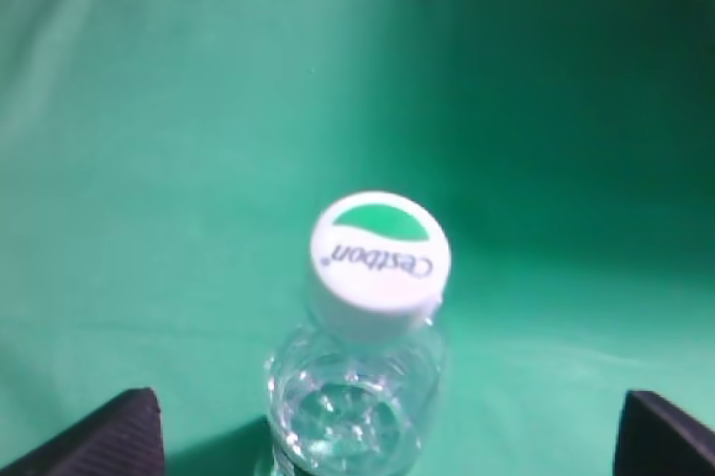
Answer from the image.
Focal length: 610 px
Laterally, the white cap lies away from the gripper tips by 0.3 cm to the left.
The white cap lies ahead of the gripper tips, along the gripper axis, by 1.9 cm.
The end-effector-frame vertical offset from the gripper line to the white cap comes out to 3.2 cm up.
